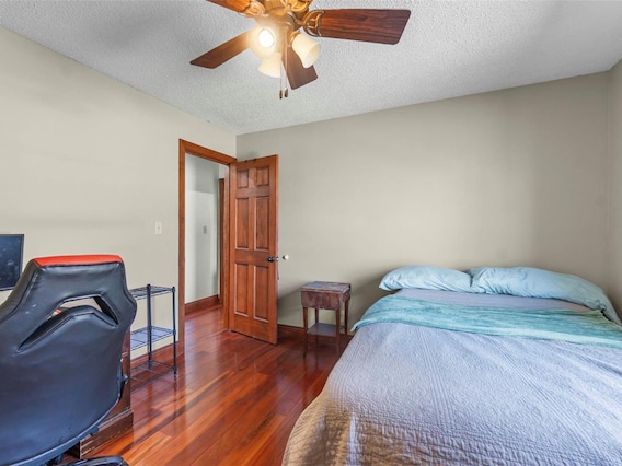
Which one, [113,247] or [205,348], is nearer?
[113,247]

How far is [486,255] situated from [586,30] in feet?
5.70

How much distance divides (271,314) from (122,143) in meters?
2.22

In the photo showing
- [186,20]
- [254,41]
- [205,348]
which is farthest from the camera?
[205,348]

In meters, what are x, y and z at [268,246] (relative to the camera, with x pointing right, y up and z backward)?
(-0.49, -0.16, -3.40)

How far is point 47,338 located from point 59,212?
1.54 meters

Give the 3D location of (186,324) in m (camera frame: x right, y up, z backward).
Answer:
(-1.68, -1.23, -3.98)

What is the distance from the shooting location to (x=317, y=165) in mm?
3544

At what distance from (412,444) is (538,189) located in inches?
104

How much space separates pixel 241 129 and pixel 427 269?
8.89 ft

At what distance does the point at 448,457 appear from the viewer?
2.96ft

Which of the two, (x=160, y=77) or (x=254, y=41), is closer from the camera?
(x=254, y=41)

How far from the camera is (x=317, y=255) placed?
354 cm

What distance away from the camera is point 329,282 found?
335 centimetres

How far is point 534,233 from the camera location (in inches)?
107

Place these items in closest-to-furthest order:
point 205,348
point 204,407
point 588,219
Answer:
point 204,407, point 588,219, point 205,348

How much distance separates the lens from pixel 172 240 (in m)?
3.02

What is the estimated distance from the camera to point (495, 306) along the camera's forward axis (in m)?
2.14

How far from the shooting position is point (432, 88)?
2749 millimetres

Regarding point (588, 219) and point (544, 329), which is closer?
point (544, 329)

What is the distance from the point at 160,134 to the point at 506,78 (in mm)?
3140

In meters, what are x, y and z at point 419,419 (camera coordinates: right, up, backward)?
(0.35, -0.60, -0.98)

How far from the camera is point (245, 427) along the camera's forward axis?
1917 mm
